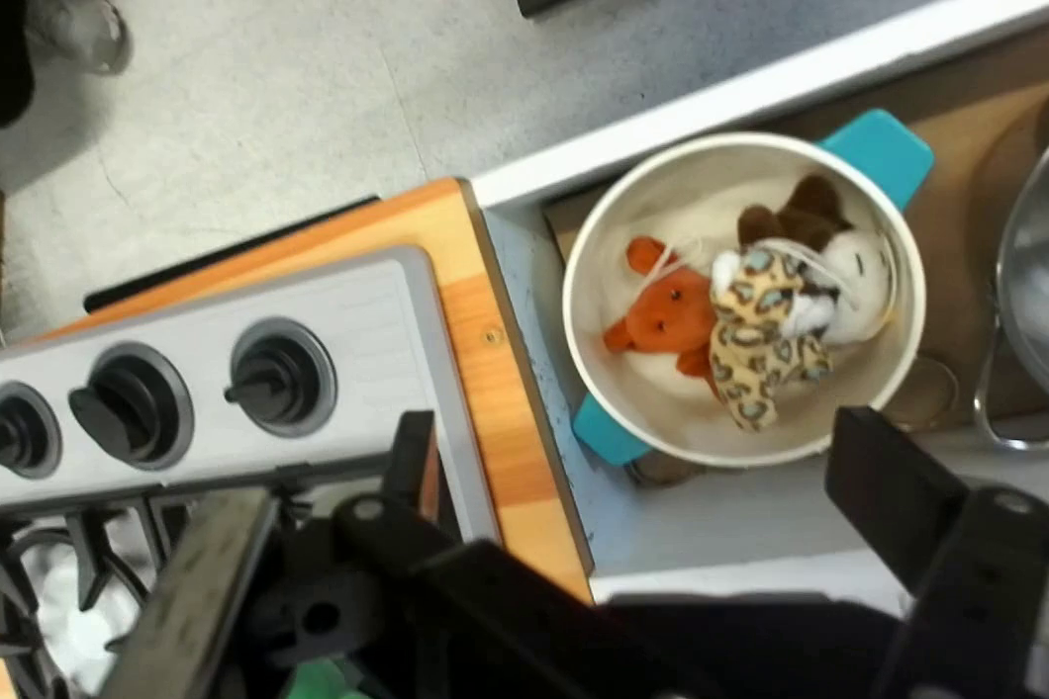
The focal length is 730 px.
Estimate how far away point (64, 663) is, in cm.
35.8
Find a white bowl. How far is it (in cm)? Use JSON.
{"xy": [679, 199], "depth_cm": 30.8}
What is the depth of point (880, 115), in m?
0.240
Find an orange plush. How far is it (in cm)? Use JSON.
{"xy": [665, 324], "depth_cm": 29.8}
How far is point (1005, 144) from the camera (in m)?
0.275
